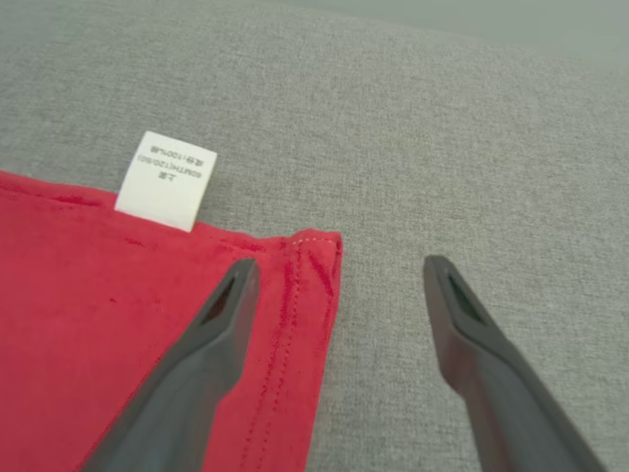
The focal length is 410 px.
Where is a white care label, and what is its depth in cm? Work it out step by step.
Position in the image: (165, 180)
Opposite edges: (152, 220), (179, 140)
Apparent span = √((179 - 152)² + (220 - 140)²) = 84 px
Physical span ≈ 3.0 cm
Depth = focal length · physical span / apparent span = 410 · 3.0 / 84 = 14.6 cm
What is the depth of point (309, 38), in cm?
24.4
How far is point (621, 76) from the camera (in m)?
0.289
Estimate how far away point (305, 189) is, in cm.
17.4
